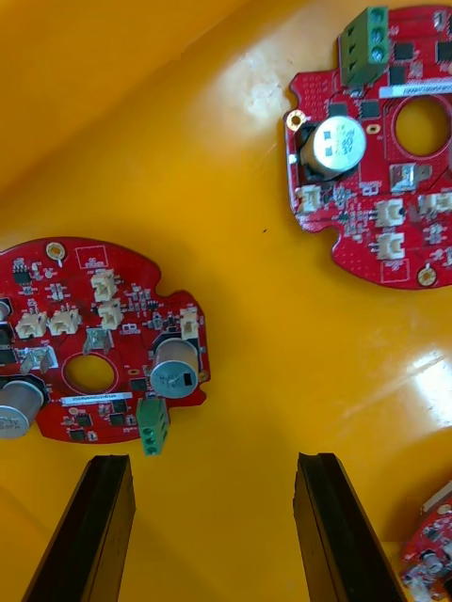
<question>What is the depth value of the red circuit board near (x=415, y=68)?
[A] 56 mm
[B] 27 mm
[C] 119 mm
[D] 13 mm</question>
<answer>C</answer>
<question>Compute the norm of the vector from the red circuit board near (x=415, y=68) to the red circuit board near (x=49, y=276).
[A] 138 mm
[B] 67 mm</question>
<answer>A</answer>
